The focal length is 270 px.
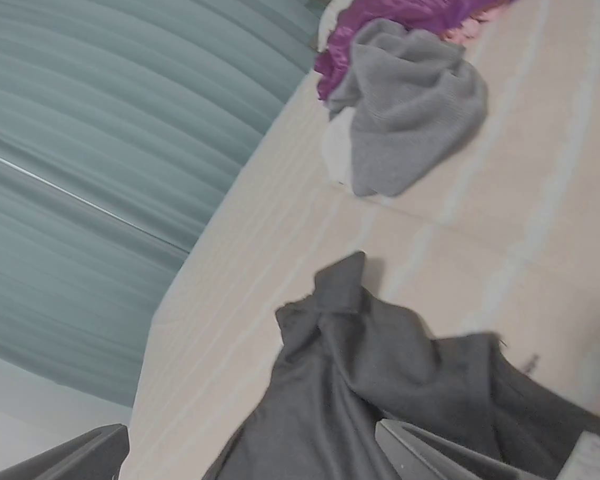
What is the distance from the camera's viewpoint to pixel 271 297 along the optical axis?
372 millimetres

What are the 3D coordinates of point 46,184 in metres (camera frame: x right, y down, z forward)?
(-1.343, -0.377, 1.095)

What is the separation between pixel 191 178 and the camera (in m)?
1.375

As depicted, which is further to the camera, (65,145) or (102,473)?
(65,145)

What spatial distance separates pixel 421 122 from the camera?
24.8 cm

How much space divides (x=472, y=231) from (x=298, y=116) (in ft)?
2.324

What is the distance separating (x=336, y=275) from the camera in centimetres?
23.2

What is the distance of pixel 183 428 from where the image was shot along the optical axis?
0.360m

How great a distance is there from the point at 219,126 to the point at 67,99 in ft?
2.647

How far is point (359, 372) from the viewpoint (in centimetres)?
17.4

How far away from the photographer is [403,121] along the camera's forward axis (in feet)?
0.840

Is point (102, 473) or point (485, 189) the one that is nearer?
point (102, 473)

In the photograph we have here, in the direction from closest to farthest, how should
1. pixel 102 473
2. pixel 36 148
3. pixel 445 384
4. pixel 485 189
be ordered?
pixel 102 473 < pixel 445 384 < pixel 485 189 < pixel 36 148

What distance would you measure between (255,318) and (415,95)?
334 mm

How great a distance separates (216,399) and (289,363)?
0.591 ft

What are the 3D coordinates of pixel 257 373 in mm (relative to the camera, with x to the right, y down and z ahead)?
(-48, 159, 299)

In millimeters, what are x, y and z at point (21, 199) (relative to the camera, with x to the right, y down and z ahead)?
(-1530, -320, 1055)

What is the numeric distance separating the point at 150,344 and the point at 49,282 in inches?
39.21

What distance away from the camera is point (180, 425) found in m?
0.375

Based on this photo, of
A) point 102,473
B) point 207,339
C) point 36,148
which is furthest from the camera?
point 36,148

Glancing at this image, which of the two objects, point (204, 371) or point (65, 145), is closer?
point (204, 371)

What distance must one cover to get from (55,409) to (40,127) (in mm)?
2022

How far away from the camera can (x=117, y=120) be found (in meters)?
1.148
